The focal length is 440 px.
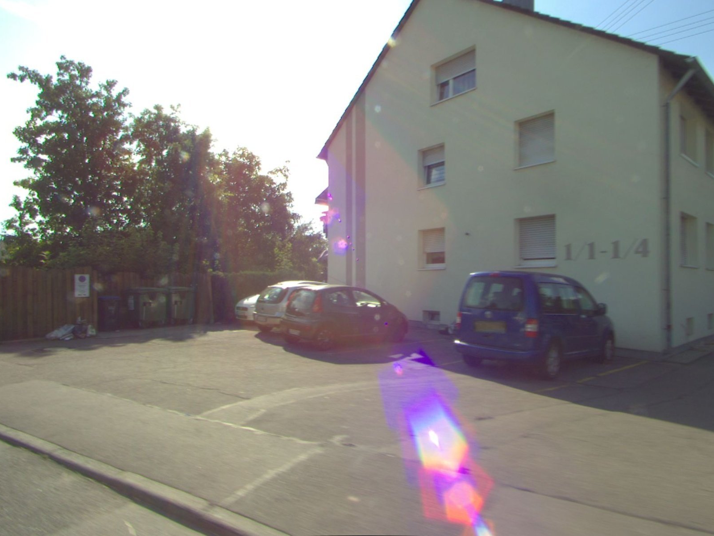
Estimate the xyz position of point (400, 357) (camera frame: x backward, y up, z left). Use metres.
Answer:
(-9.79, -1.93, -0.98)

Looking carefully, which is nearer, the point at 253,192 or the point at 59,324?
the point at 59,324

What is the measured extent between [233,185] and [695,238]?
84.1 feet

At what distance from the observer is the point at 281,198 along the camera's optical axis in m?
28.1

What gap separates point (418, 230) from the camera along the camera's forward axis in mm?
15148

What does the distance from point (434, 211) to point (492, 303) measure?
645 centimetres

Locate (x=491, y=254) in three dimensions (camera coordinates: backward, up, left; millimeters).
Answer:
(-12962, 387, -3991)

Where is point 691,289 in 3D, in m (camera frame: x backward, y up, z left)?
(-11.39, -0.54, -8.79)

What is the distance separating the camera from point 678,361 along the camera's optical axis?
1007 cm

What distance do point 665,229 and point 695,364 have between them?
2.97m

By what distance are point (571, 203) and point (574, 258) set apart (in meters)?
1.35

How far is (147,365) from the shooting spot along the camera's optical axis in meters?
7.98

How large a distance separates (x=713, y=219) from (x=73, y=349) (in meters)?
17.7

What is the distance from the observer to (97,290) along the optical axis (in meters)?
12.6

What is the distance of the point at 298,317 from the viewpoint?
10.5 m

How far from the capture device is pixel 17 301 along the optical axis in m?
11.2

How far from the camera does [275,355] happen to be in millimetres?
9666

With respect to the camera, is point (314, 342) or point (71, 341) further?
point (71, 341)

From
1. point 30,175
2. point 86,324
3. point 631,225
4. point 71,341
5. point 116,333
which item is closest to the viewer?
point 631,225

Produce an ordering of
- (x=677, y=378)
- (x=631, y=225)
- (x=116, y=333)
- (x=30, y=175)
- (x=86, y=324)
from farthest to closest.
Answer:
(x=30, y=175) → (x=116, y=333) → (x=86, y=324) → (x=631, y=225) → (x=677, y=378)

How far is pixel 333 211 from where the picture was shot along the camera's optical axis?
18826mm

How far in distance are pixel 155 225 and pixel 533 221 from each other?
18.4 metres

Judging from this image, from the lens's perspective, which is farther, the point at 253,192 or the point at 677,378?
the point at 253,192
